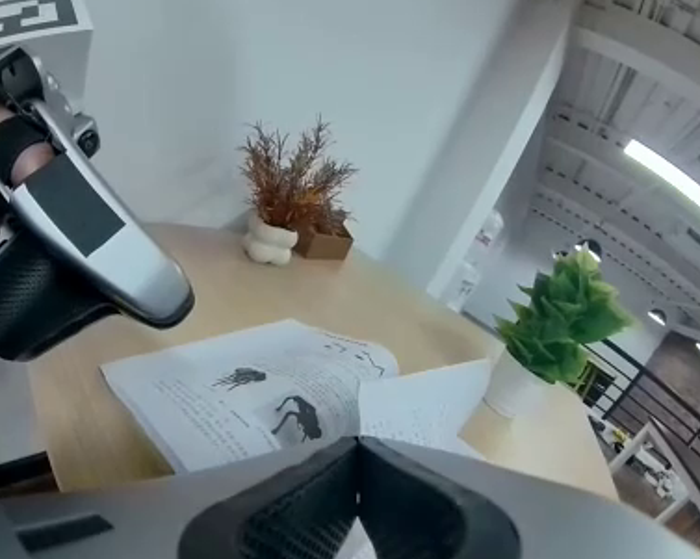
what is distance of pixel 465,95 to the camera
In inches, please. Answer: 47.0
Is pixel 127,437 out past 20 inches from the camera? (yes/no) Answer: no
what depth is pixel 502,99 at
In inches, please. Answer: 47.7
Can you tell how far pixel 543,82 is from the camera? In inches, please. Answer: 47.1
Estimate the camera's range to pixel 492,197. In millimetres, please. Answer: 1606
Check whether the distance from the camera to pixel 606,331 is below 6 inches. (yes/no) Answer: no
